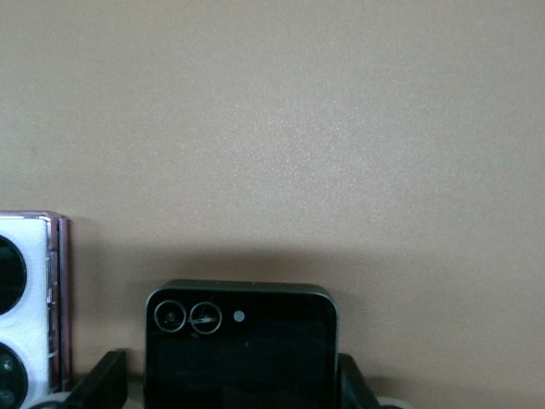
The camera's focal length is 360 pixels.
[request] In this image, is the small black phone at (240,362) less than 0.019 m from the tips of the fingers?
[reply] nope
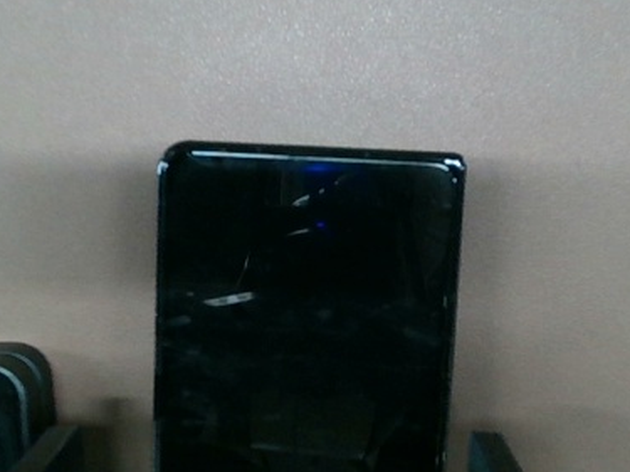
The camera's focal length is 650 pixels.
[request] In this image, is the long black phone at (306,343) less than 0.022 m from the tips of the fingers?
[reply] nope
